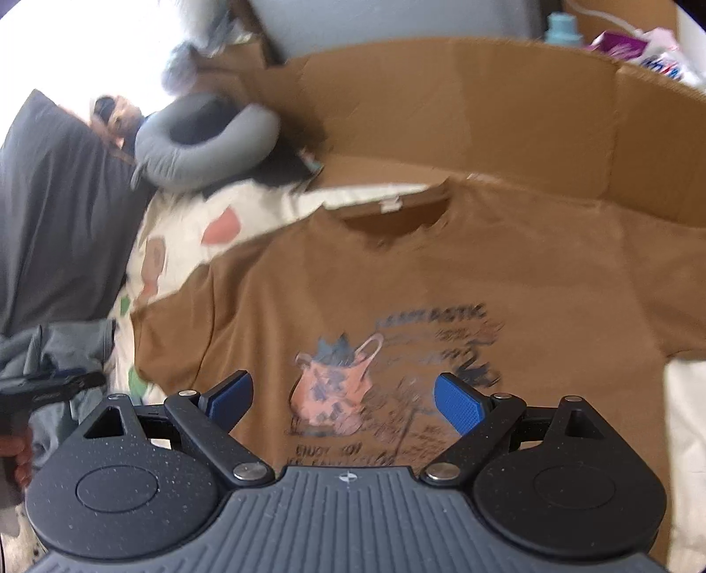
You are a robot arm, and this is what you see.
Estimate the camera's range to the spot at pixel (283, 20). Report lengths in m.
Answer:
about 0.418 m
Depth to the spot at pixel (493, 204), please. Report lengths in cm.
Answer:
about 38.6 cm
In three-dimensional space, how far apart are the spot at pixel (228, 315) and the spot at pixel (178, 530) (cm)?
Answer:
about 41.7 cm
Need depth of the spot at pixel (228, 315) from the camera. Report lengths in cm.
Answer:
about 42.9 cm
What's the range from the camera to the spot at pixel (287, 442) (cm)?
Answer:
about 31.6 cm
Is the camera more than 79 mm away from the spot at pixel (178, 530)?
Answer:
no
